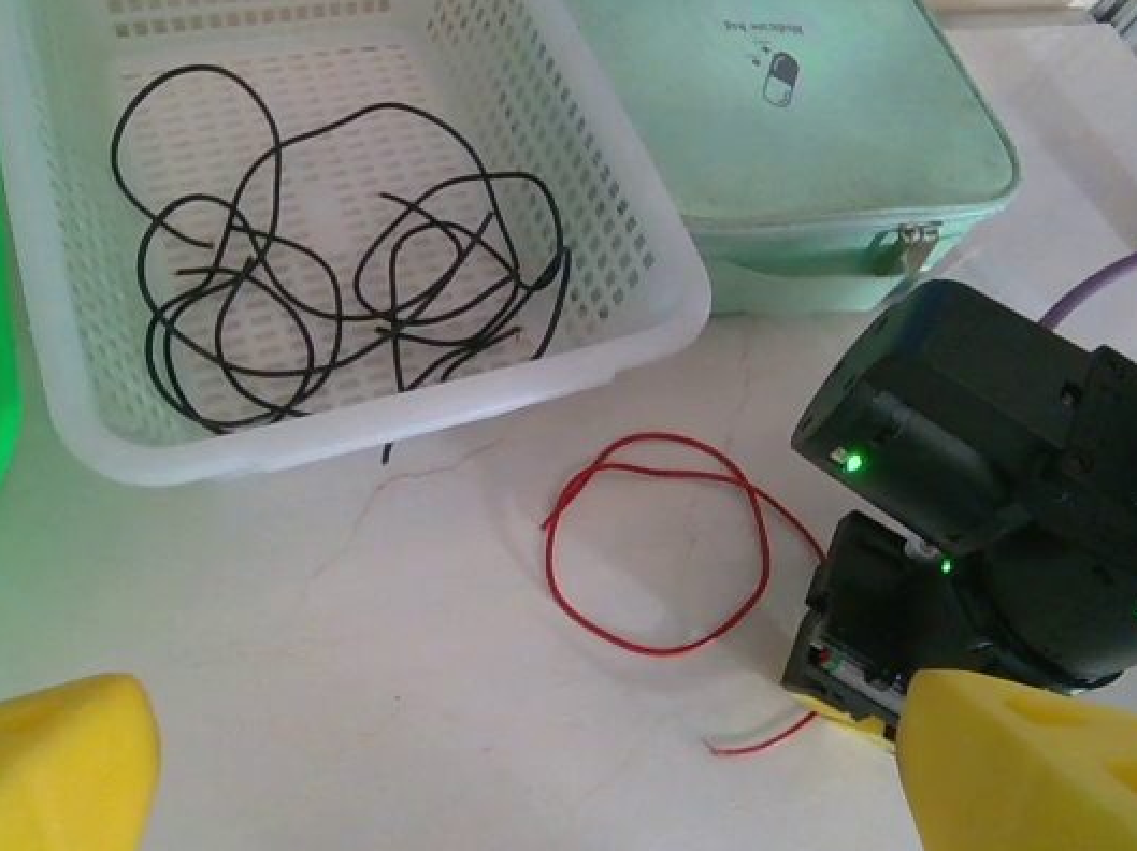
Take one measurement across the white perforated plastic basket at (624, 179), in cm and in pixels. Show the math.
True size: about 26.5 cm
Edge pixels: (7, 199), (613, 95)
Apparent size = sqrt((613 - 7)^2 + (199 - 95)^2) = 615 px
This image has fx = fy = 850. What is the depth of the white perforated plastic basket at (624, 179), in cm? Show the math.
Depth = focal length * true size / apparent size = 850 * 26.5 / 615 = 36.6 cm
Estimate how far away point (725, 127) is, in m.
0.439
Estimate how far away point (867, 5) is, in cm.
50.7
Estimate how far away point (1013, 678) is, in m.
0.267
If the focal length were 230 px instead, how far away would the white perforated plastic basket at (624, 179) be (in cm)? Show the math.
Depth = focal length * true size / apparent size = 230 * 26.5 / 615 = 9.9 cm
